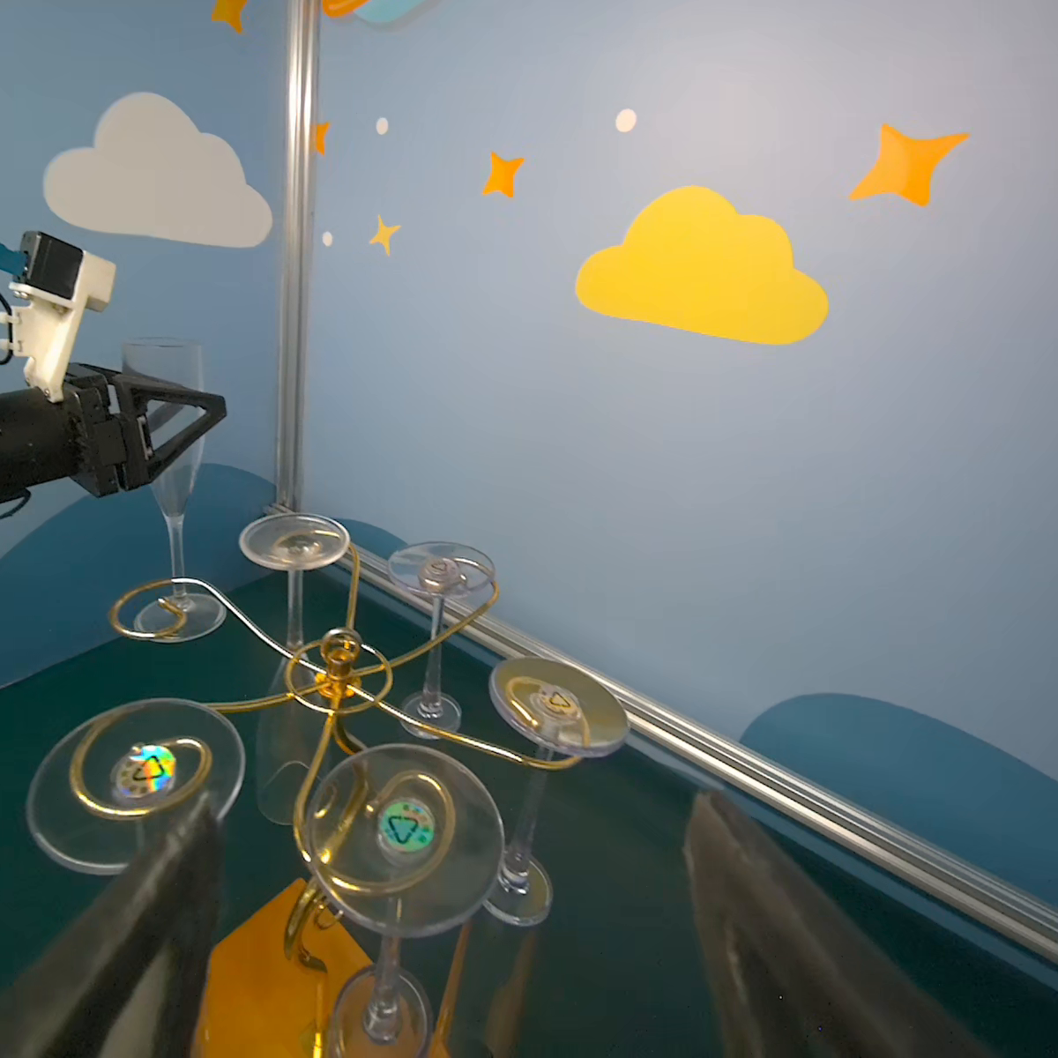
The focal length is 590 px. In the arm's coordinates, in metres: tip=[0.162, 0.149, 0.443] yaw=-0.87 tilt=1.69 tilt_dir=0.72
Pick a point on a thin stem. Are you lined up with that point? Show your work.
Thin stem: at (381, 1019)
Where the gripper would land if it went straight down: below the image
Offset right in the image ≈ 0.000 m
Offset up in the image ≈ 0.089 m
Image right, in the arm's axes = (cos(yaw), sin(yaw)) = (cos(-0.87), sin(-0.87)) = (0.645, -0.764)
Image up, in the arm's axes = (-sin(yaw), cos(yaw)) = (0.764, 0.645)
Move = offset right × image right + offset up × image up = 0.000 × (0.645, -0.764) + 0.089 × (0.764, 0.645) = (0.068, 0.057) m
Goal = tip + move = (0.162, 0.149) + (0.068, 0.057) = (0.230, 0.206) m
Length of the move = √(0.068² + 0.057²) = 0.089 m
Lined up (within 0.02 m)? 0.089 ≥ 0.02, so no
